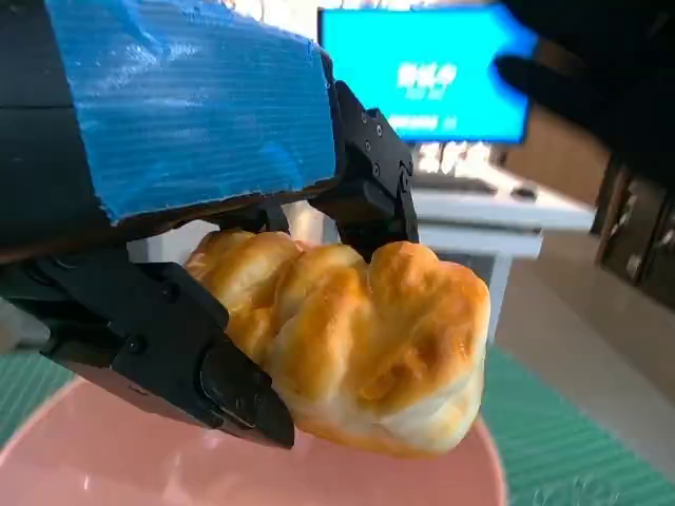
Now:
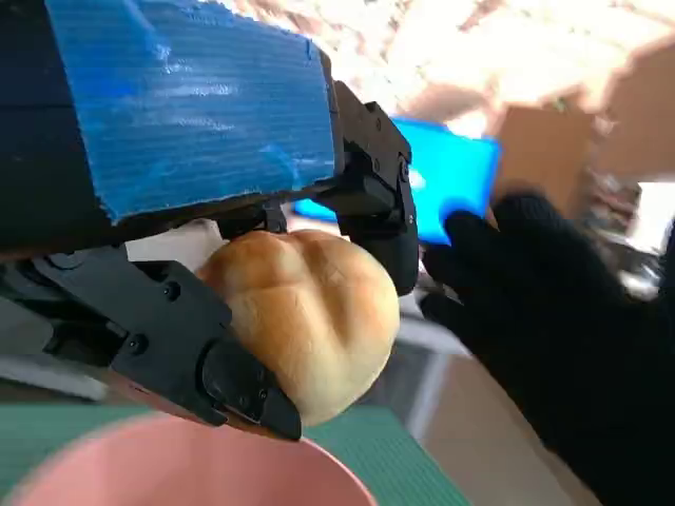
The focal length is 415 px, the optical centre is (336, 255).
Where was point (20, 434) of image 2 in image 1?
[67, 373]
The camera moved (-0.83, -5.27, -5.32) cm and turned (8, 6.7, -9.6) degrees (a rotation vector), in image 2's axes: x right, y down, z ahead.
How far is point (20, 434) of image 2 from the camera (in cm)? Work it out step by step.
Same point in image 1: (67, 373)
Lens distortion: small
With the camera's turn undone = (67, 373) rotated by (-8, -6.7, 9.6) degrees = (-47, 394)
Shift in x = -47 - 20 = -67 px
Pixels from centre = -47 - 336 = -383 px
Depth = (focal length * move right - pixels from centre * move ahead) / shift = (415 * (-0.83) - (-383) * (-5.32)) / (-67) = (-344.45 - 2037.56) / (-67) = -2382.01 / (-67) = 35.6 cm
